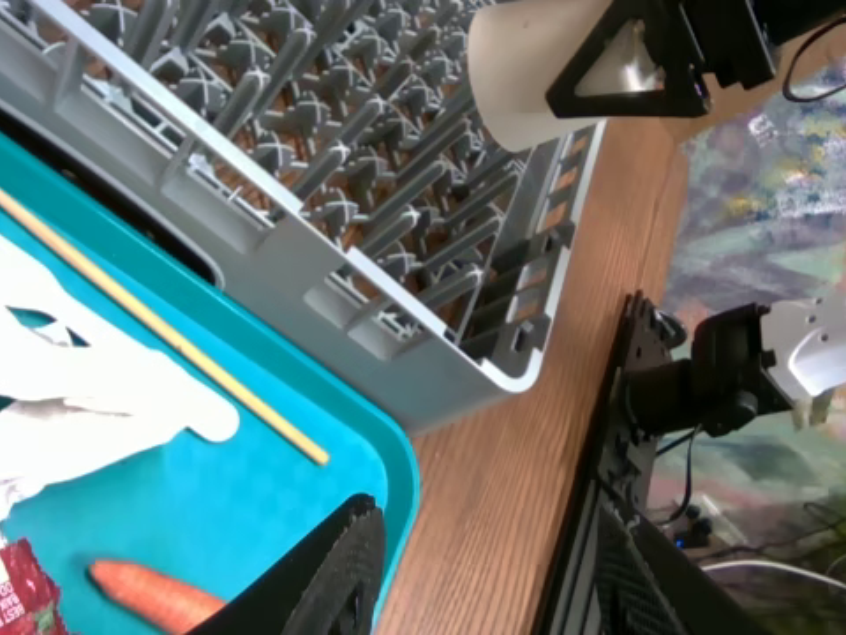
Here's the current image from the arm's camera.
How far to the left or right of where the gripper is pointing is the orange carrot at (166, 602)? 0.144m left
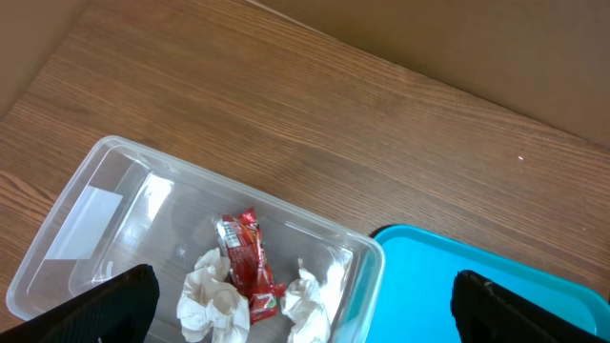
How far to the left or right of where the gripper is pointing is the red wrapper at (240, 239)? 0.076m left
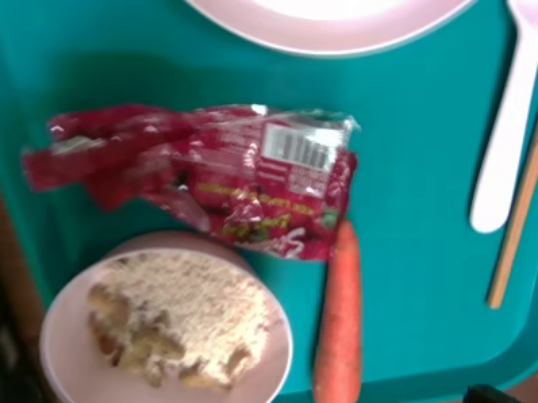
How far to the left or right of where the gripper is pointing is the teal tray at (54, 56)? 0.087m left
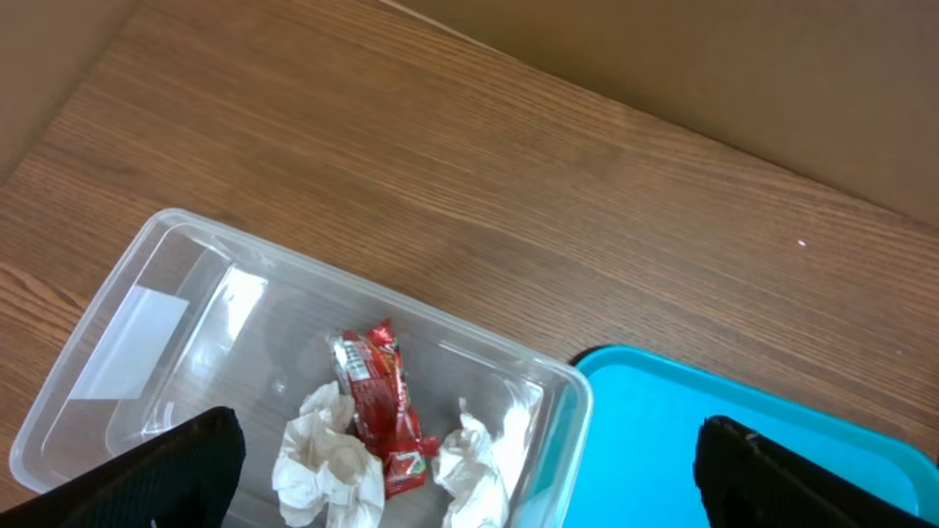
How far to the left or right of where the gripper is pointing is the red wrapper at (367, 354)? 0.078m left
